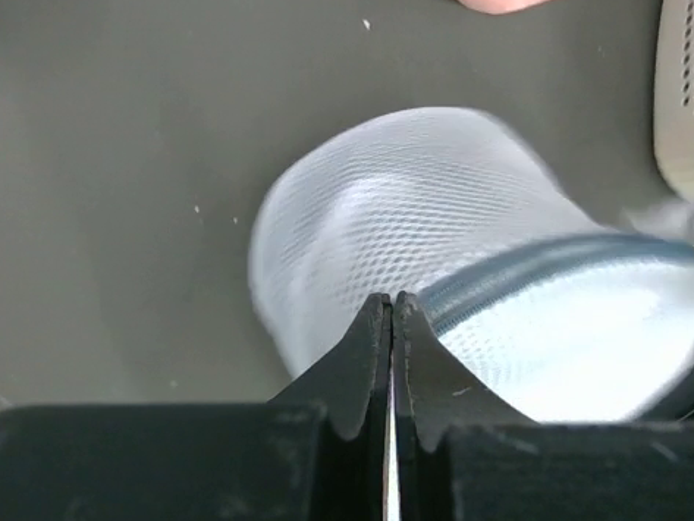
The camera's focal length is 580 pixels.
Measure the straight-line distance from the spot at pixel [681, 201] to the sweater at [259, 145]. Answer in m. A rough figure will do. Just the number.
No sweater in this image

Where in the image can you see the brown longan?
Not found

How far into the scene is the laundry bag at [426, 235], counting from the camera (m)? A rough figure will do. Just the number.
0.18

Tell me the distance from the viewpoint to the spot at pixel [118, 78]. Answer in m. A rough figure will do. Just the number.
0.31

